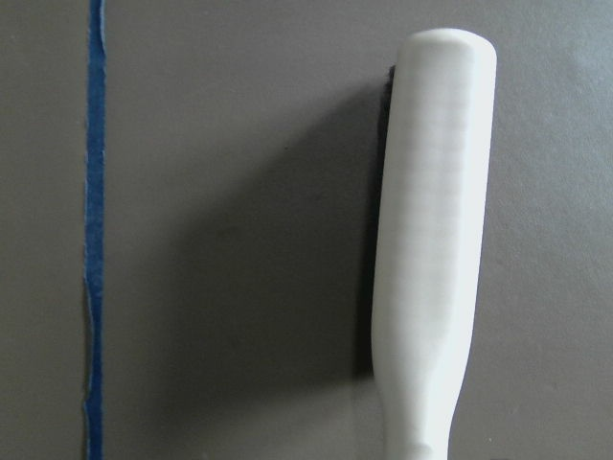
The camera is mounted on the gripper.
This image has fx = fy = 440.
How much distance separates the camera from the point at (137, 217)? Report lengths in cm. It's roughly 23.4 cm from the lens.
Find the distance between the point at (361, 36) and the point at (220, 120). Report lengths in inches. Estimated: 3.4 in.
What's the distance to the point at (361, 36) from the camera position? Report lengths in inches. 9.1 in from the camera.
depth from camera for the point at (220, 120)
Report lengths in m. 0.234 m.
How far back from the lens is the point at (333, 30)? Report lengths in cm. Approximately 23.2 cm.
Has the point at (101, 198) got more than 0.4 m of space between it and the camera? No.
